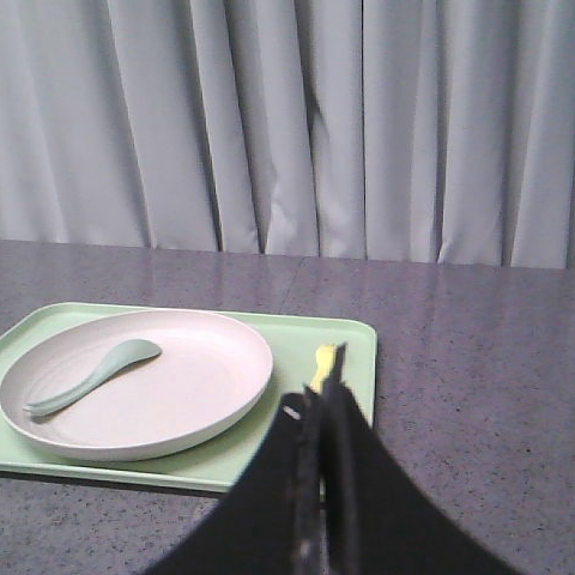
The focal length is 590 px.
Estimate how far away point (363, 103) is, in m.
0.792
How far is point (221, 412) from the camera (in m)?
0.495
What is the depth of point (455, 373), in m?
0.567
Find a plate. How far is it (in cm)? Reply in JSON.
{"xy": [170, 404], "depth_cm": 50.4}
